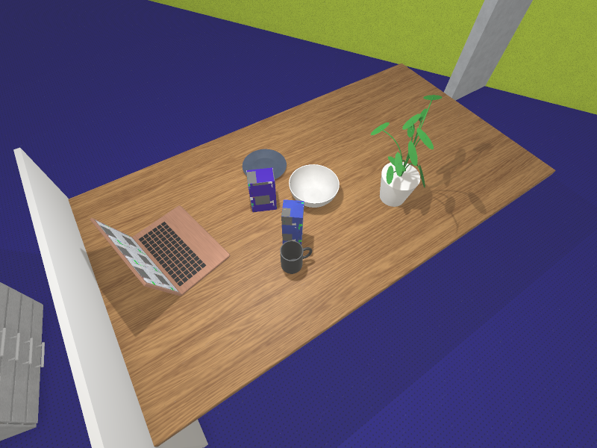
How much extra depth does the plate near (265, 161) have over the mug near (292, 253)? Tell me briefly.
=> Approximately 0.26 meters.
In this picture, how far from the camera is the point at (224, 250)? Tell me briefly.
=> 1.18 meters from the camera.
depth of the laptop near (168, 252)
Tell me briefly.
=> About 1.17 meters from the camera.
Distance of the point at (332, 180) from the lens? Tell me briefly.
=> 1.32 meters or so.
What's the 3D distance the plate near (265, 161) to the laptop near (168, 252)? Tell me briefly.
=> approx 0.56 meters
Tell me how far into the scene the point at (583, 343) sits, measured from the camera. Tell me briefly.
=> Estimated at 1.66 meters.
Which object has the greater depth, the point at (574, 313) or the box near (292, 220)? Tell me briefly.
=> I think the point at (574, 313).
